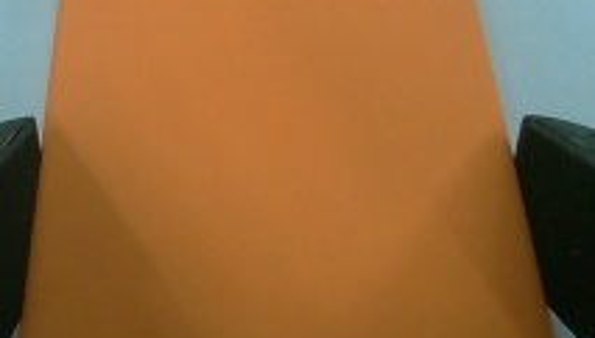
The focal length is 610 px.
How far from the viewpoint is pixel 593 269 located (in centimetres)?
8.1

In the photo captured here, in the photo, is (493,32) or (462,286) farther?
(493,32)

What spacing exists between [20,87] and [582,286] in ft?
0.320

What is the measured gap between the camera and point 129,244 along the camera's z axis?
8.3cm

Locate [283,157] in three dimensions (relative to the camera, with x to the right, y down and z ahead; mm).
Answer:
(-2, -2, 90)

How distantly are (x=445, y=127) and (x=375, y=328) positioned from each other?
0.105 feet

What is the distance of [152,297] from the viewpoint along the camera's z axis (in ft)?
0.264

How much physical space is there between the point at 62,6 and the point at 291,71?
38 millimetres

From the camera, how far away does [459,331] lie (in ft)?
0.274

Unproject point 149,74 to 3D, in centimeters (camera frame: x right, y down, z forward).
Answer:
(-2.3, -1.5, 9.1)

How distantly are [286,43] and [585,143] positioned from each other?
45mm

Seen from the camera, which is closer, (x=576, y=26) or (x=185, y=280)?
(x=185, y=280)

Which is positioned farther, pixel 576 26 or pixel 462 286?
pixel 576 26

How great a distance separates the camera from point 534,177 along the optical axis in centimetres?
9.2

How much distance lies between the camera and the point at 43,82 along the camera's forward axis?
0.110 meters

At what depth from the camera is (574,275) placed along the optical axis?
85 mm

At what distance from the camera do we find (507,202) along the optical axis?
0.301 feet

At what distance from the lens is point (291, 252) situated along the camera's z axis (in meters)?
0.085

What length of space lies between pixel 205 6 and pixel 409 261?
50 millimetres

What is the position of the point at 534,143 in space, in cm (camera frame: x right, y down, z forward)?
(3.4, -0.4, 9.2)

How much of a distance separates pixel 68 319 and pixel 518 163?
69mm
